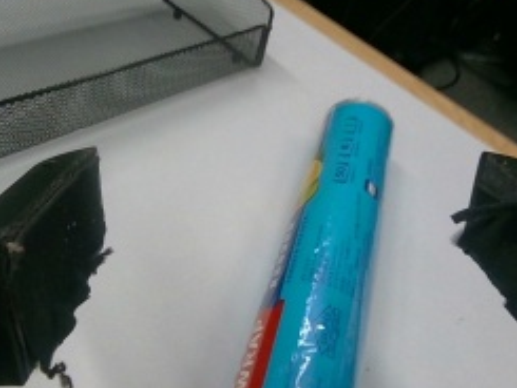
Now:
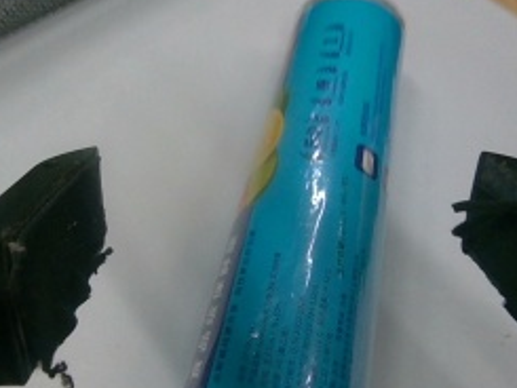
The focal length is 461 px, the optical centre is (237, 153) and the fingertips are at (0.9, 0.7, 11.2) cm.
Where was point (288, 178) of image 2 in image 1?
[325, 192]
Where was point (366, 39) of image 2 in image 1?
[370, 126]
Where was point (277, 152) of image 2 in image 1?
[318, 180]
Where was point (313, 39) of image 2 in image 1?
[338, 123]
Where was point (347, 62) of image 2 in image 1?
[359, 136]
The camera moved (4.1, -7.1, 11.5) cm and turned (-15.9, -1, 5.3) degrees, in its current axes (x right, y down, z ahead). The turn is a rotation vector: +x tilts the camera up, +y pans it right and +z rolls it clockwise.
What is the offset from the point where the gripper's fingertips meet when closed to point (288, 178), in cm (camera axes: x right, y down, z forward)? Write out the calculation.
Same point in image 1: (325, 192)
Lens distortion: small
Without the rotation = (325, 192) rotated by (15.9, 1, -5.3) degrees = (332, 54)
Parallax in y = 54 - 178 = -124 px
Pixels from centre = 54 - 153 = -99 px
Depth = (focal length * move down - pixels from centre * move ahead) / parallax = (461 * (-7.1) - (-99) * 11.5) / (-124) = (-3273.1 - (-1138.5)) / (-124) = -2134.6 / (-124) = 17.2 cm
Right of the camera = (x - centre x) * depth / focal length = (288 - 237) * 17.2 / 461 = 1.9 cm
Down from the camera = (y - centre y) * depth / focal length = (178 - 153) * 17.2 / 461 = 0.9 cm
Offset = (right, down, depth) - fingertips = (1.9, 0.9, 17.2) - (0.9, 0.7, 11.2) = (1.0, 0.2, 6.0) cm
Between the fingers? no
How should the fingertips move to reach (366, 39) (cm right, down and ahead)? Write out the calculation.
Same point in image 1: (370, 126)
Lens distortion: small
Without the rotation = (370, 126) rotated by (15.9, 1, -5.3) degrees = (378, -22)
Parallax in y = -22 - 39 = -61 px
Pixels from centre = -22 - 153 = -175 px
Depth = (focal length * move down - pixels from centre * move ahead) / parallax = (461 * (-7.1) - (-175) * 11.5) / (-61) = (-3273.1 - (-2012.5)) / (-61) = -1260.6 / (-61) = 20.7 cm
Right of the camera = (x - centre x) * depth / focal length = (366 - 237) * 20.7 / 461 = 5.8 cm
Down from the camera = (y - centre y) * depth / focal length = (39 - 153) * 20.7 / 461 = -5.1 cm
Offset = (right, down, depth) - fingertips = (5.8, -5.1, 20.7) - (0.9, 0.7, 11.2) = (4.9, -5.8, 9.5) cm
Between the fingers? no
